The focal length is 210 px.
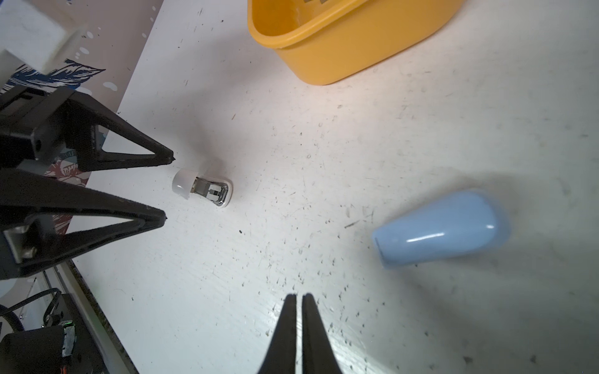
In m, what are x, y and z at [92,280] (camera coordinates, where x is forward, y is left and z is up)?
(0.339, 0.334, -0.146)

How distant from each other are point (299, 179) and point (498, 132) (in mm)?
133

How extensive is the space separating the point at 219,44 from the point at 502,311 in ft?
1.333

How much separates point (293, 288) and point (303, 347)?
9.7cm

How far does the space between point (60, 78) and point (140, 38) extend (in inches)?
8.11

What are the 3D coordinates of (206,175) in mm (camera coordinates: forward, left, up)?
(253, 112, 9)

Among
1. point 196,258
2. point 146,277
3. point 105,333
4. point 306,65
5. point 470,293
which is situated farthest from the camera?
point 105,333

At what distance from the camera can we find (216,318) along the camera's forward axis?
192 millimetres

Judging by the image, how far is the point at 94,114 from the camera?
171mm

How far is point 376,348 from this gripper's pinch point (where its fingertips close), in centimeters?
7.0

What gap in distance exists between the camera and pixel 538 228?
0.343 ft

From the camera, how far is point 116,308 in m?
0.279

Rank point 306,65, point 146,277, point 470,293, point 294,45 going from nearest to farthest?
point 470,293, point 294,45, point 306,65, point 146,277

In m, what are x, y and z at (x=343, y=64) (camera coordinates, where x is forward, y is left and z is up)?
(0.164, -0.035, 0.087)

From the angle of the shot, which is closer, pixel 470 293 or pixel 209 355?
pixel 470 293

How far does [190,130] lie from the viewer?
299 millimetres

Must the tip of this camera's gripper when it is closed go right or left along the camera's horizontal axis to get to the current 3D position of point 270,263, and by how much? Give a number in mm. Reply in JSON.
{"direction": "left", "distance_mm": 23}

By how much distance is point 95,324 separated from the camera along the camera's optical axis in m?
0.299

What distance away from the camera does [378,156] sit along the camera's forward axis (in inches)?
6.04

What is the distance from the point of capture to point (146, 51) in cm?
49.7

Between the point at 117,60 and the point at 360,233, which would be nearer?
the point at 360,233

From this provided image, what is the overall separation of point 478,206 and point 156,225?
0.198 meters

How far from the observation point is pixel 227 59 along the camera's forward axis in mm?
299

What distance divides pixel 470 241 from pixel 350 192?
0.078m

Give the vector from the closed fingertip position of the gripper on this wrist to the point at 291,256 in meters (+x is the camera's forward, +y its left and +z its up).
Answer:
(0.075, 0.005, -0.004)

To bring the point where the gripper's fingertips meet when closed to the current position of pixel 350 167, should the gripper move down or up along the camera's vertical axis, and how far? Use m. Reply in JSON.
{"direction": "up", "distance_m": 0.062}

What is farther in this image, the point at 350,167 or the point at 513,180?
the point at 350,167
